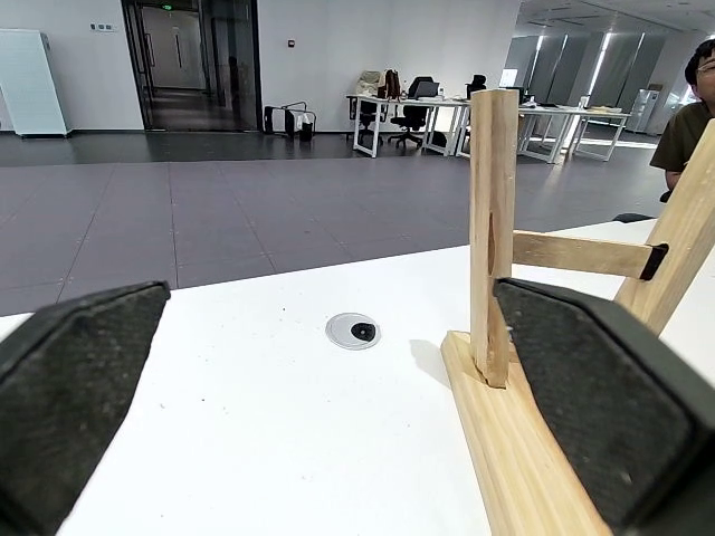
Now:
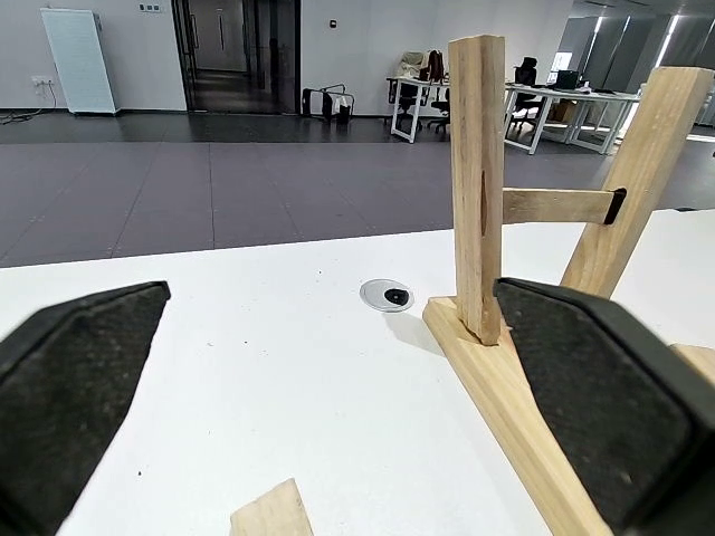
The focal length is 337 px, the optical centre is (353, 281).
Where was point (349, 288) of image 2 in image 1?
[314, 325]
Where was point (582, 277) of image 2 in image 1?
hidden
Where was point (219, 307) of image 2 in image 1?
[178, 357]
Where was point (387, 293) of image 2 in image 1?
[353, 328]
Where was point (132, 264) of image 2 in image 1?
hidden
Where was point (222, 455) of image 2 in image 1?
out of view
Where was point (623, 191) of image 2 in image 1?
moved
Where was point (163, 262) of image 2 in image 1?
hidden
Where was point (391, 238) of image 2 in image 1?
[357, 266]
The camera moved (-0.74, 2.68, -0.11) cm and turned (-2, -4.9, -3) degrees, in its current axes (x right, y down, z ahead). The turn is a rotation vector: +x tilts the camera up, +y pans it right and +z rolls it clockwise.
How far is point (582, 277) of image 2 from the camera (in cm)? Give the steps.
Same point in image 1: hidden, so can't triangulate
Estimated depth ≈ 30.8 cm
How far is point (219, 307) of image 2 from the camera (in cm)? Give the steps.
Same point in image 1: (178, 357)
Lens distortion: small
Without the rotation = (178, 357) rotated by (2, 4.9, 3) degrees = (211, 334)
Parallax in y = 334 − 307 = 27 px
Pixels from centre = 334 − 281 = 53 px
Depth = (focal length × move down − pixels from centre × move ahead) ÷ parallax = (337 × 2.68 − 53 × (-0.11)) ÷ 27 = (903.16 − (-5.83)) ÷ 27 = 908.99 ÷ 27 = 33.7 cm
